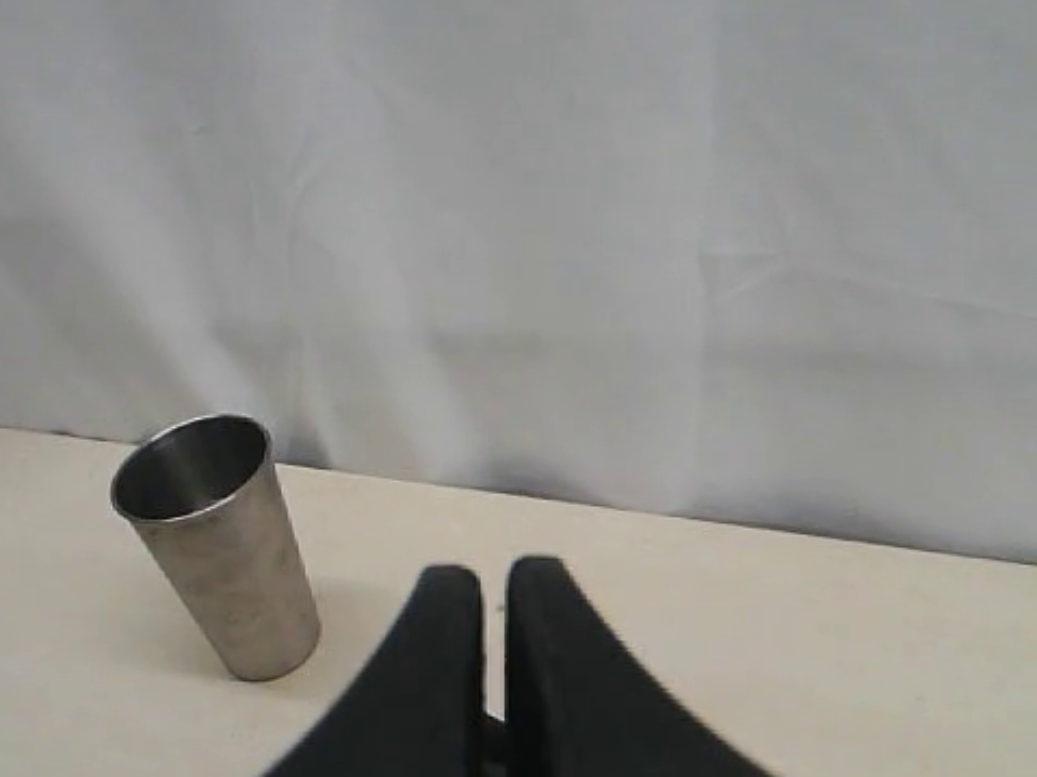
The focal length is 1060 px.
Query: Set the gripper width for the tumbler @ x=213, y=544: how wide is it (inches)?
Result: 3.1 inches
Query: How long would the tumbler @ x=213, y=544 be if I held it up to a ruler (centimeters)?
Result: 16.1 centimeters
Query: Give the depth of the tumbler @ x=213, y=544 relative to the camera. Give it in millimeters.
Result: 573 millimeters
